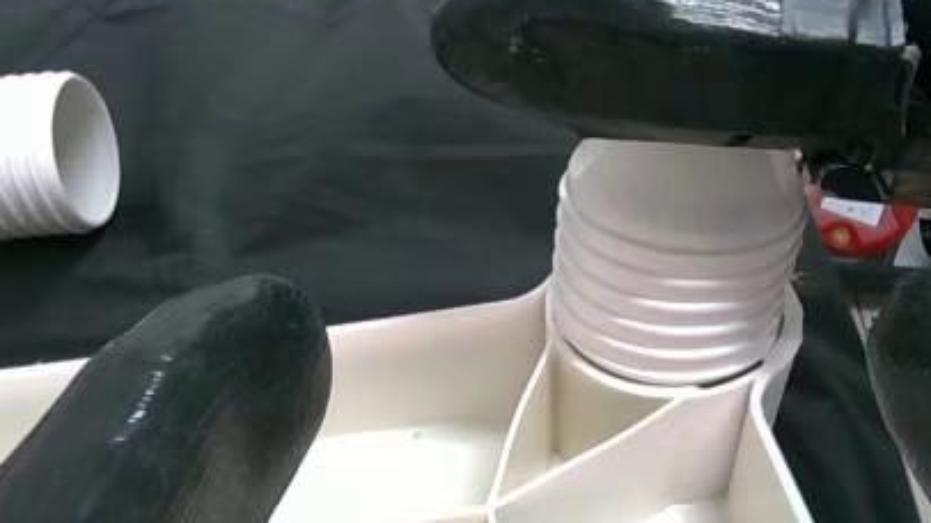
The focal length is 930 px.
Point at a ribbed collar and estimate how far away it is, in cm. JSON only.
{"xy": [673, 280], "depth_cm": 18.0}
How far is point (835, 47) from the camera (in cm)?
12.5
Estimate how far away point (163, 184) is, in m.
0.330
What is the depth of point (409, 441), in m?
0.216
